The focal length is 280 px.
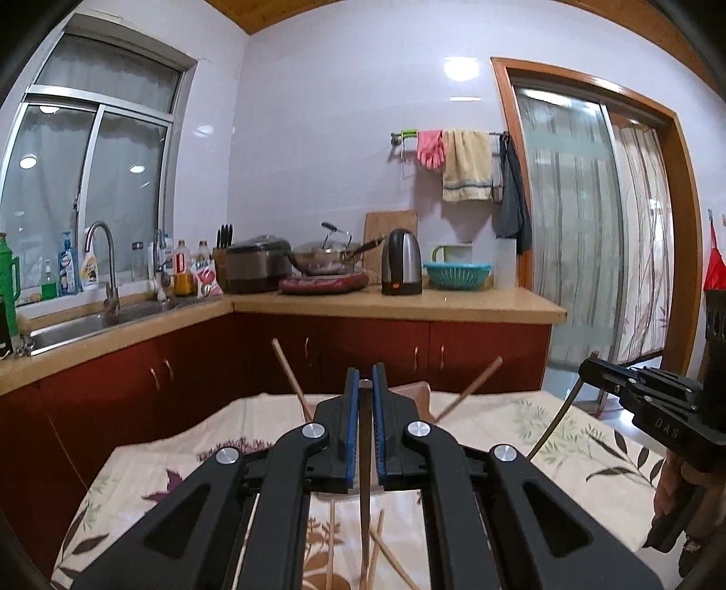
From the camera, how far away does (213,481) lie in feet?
0.17

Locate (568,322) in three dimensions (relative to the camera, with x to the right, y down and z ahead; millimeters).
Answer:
(1246, 107, 1373)

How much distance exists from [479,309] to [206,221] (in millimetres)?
1548

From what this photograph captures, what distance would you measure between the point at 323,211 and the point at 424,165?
58.9 centimetres

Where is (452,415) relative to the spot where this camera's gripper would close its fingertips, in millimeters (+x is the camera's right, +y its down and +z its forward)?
(192, 206, 427)

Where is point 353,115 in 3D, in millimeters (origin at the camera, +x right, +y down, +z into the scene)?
(-64, -1031, 1262)

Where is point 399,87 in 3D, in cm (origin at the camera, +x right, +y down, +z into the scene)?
(18.9, -117.7, 115.9)

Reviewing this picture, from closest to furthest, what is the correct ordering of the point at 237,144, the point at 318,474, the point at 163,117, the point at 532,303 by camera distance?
the point at 318,474 < the point at 532,303 < the point at 163,117 < the point at 237,144

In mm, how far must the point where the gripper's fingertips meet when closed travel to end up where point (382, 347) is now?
711

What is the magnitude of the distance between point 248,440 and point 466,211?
1249 millimetres

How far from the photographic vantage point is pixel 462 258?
1.08 meters

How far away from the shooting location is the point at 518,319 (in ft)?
2.28

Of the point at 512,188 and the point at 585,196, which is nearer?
the point at 512,188

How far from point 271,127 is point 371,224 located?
94.7 centimetres

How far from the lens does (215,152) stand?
4.593 feet

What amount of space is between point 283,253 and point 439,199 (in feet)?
2.53

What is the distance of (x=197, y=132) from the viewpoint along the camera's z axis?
4.002 ft

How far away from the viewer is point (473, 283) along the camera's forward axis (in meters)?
1.02

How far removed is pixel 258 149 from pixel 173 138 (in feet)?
1.88

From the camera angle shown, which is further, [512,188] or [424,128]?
[424,128]

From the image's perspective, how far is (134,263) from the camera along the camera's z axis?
105.1 centimetres

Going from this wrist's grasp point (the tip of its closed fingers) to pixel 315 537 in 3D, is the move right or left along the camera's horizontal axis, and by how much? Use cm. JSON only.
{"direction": "left", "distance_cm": 6.4}

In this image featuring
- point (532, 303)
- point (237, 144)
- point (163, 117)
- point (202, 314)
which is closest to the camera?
point (532, 303)

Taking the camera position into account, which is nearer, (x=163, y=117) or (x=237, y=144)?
(x=163, y=117)

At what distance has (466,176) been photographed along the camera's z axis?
3.516 feet

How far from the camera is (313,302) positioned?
0.89 meters

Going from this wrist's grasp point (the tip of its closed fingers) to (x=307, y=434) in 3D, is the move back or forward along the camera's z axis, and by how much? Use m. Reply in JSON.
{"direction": "back", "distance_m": 0.055}
